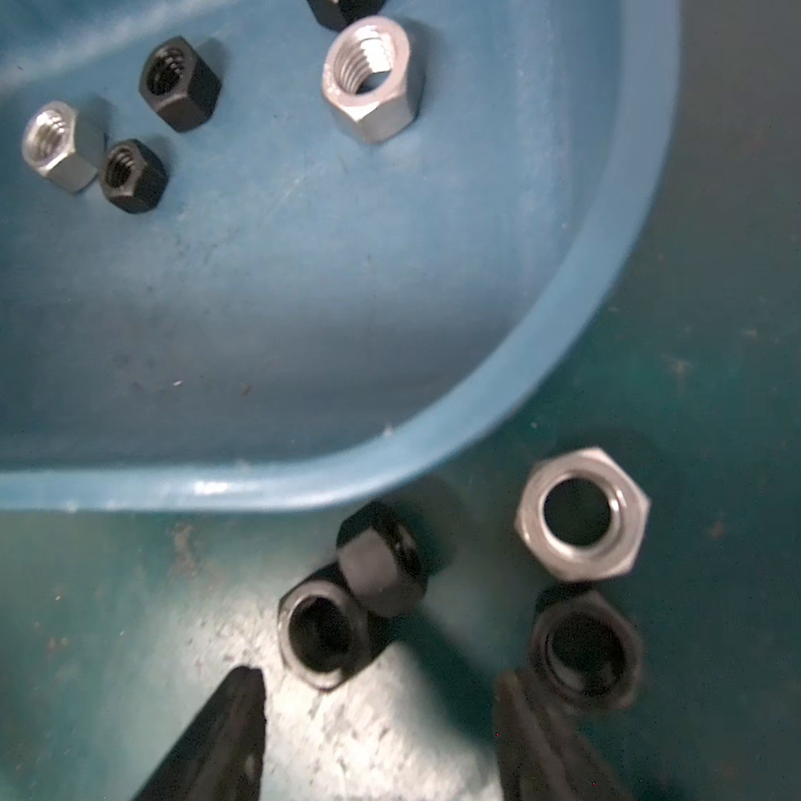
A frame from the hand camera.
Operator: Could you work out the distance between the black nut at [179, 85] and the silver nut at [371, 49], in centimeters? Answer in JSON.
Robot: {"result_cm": 6.2}
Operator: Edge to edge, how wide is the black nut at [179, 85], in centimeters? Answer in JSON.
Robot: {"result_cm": 2.7}
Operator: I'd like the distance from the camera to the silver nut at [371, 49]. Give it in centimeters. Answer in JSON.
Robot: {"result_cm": 13.3}
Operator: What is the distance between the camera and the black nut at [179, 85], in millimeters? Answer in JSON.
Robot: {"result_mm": 151}
